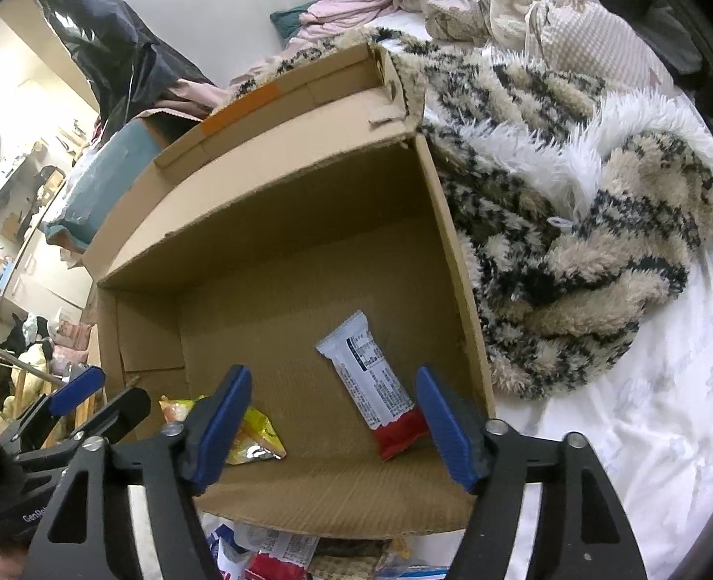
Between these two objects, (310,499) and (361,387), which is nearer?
(310,499)

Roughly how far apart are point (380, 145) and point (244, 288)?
187mm

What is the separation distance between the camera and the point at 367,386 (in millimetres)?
199

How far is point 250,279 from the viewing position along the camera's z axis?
25.7 cm

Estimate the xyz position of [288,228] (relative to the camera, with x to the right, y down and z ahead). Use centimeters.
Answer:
(-4.6, -4.2, 19.4)

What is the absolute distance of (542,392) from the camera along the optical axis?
157 mm

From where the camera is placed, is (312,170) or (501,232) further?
(501,232)

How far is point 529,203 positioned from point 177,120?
36.12 inches

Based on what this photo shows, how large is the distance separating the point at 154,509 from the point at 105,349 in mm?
228

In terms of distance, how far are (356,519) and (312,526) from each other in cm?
2.4

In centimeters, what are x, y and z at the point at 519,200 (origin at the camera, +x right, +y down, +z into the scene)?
(11.8, -6.4, 18.4)

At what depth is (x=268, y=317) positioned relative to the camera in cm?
24.7

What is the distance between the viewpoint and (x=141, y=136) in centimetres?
56.6

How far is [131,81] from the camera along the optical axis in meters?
0.50

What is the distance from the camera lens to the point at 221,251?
0.664ft

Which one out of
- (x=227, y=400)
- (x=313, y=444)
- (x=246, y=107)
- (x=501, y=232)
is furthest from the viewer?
(x=246, y=107)

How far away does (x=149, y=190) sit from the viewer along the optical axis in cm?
27.4
